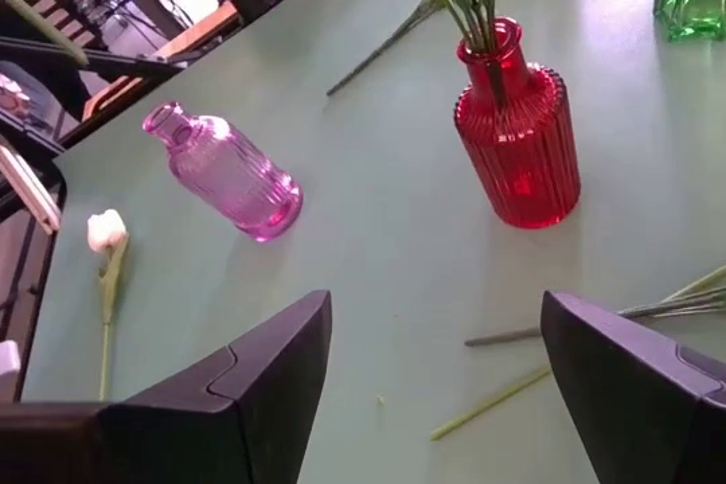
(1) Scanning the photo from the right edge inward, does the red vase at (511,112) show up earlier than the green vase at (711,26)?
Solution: No
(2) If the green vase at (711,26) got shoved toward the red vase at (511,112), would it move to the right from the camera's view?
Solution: No
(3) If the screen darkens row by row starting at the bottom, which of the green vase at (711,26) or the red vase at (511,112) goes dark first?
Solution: The red vase
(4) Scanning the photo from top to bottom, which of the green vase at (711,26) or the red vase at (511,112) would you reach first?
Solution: The green vase
